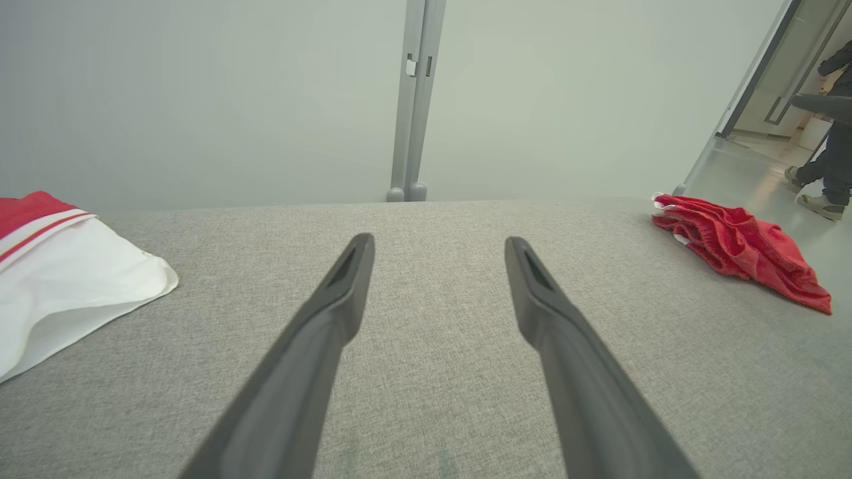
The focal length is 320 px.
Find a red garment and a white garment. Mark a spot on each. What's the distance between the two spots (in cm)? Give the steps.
Red garment: at (738, 249), depth ≈ 31.5 cm
White garment: at (67, 287), depth ≈ 18.5 cm
Gap in the image plane ≈ 53.5 cm
Depth gap = 31.5 - 18.5 = 13.0 cm
Total distance = √(gap in the image plane² + depth gap²) = √(53.5² + 13.0²) = 55.1 cm
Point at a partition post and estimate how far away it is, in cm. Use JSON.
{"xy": [413, 100], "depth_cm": 61.2}
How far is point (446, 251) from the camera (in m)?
0.30
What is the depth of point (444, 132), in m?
0.67
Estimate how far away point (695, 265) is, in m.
0.35
